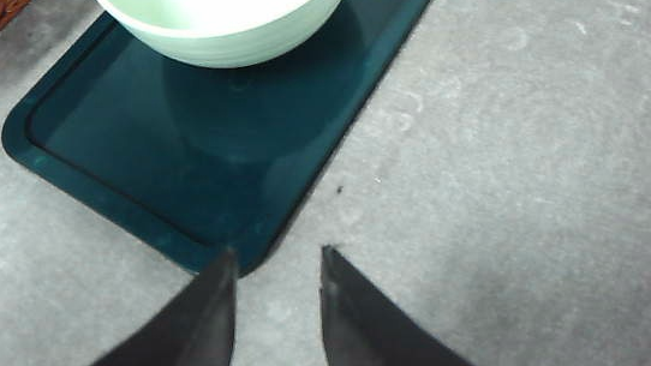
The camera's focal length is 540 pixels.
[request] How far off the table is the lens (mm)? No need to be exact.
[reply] 229 mm
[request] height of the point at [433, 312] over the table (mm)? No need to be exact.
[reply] 0 mm
